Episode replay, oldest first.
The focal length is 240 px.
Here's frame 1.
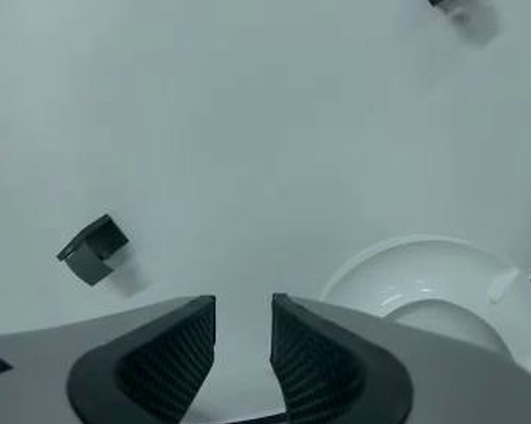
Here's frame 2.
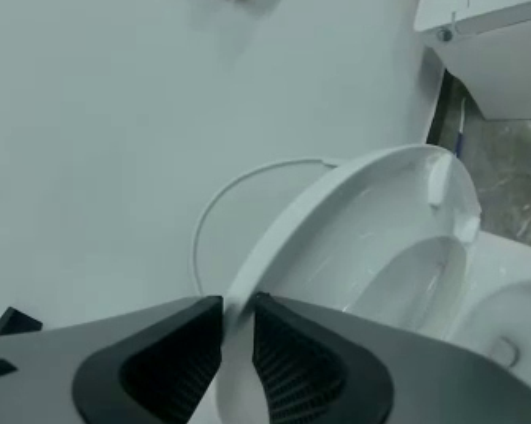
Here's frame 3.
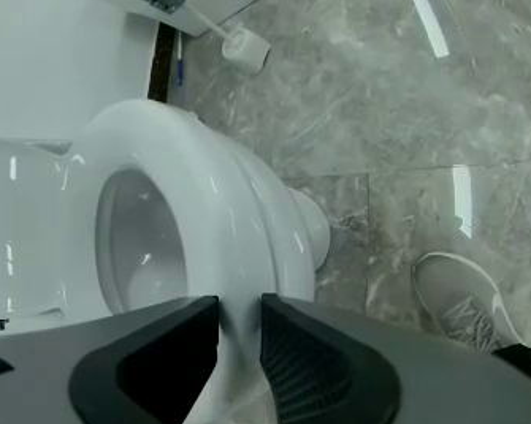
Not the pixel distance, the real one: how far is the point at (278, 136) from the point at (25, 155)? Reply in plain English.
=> The point at (278, 136) and the point at (25, 155) sit about 55.3 centimeters from each other.
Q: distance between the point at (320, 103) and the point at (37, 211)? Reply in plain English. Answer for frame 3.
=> distance from the point at (320, 103) to the point at (37, 211) is roughly 63.0 centimeters
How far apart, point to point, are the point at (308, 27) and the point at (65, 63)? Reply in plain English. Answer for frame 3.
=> The point at (308, 27) and the point at (65, 63) are 80.3 centimeters apart.
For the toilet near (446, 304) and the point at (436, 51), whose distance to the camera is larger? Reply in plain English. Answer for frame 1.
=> Of the toilet near (446, 304) and the point at (436, 51), the more remote from the camera is the point at (436, 51).
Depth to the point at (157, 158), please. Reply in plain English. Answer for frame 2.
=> The camera is separated from the point at (157, 158) by 48.1 centimeters.
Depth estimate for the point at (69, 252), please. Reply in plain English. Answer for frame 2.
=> The point at (69, 252) has a depth from the camera of 44.2 centimeters.
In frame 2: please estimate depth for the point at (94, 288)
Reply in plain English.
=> Seen from the camera, the point at (94, 288) lies at a depth of 48.3 centimeters.
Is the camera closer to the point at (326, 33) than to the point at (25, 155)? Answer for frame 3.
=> No
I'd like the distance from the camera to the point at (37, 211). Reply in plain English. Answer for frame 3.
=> The camera is separated from the point at (37, 211) by 33.4 centimeters.
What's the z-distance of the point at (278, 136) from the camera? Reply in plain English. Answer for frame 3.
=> Looking through the camera, the point at (278, 136) is about 57.7 centimeters away.
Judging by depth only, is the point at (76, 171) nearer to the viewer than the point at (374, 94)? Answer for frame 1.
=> No
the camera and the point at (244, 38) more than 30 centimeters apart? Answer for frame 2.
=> Yes
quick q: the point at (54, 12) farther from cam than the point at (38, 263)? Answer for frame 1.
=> No
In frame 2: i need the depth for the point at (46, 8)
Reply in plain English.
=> The point at (46, 8) is at a depth of 28.3 centimeters.
